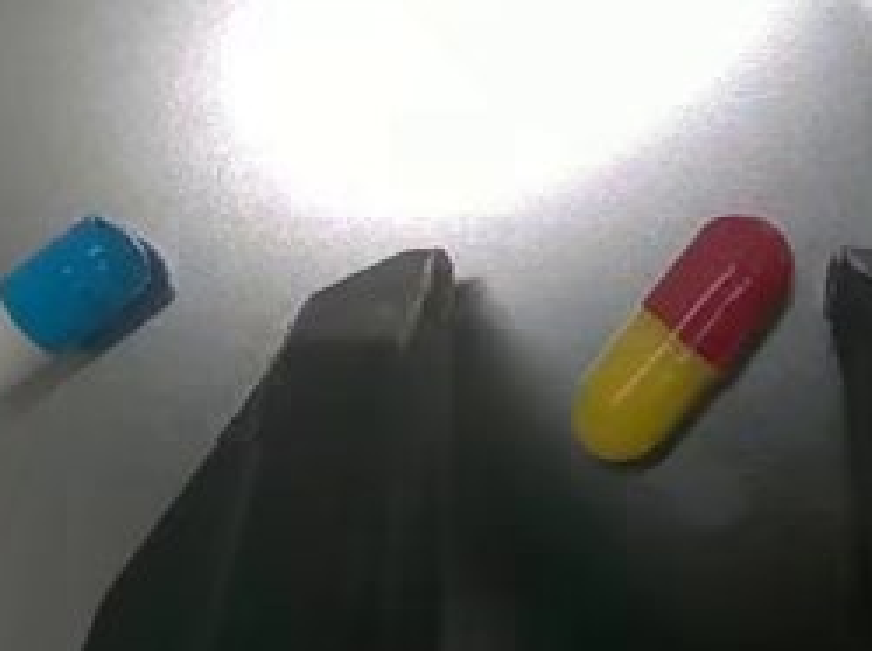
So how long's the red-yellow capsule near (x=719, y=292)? About 0.9 inches, I think.
